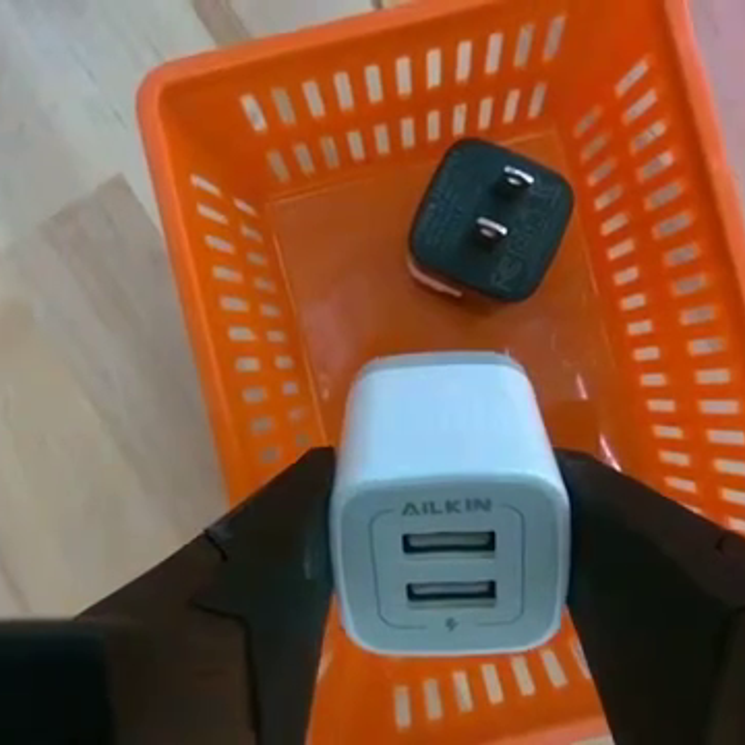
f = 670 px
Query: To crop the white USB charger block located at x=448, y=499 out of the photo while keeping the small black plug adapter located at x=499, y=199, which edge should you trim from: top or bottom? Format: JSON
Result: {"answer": "bottom"}
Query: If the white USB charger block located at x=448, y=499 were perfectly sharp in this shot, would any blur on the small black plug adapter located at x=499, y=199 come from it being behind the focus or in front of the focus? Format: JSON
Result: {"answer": "behind the focus"}
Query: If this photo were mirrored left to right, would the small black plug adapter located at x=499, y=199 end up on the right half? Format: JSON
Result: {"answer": "no"}
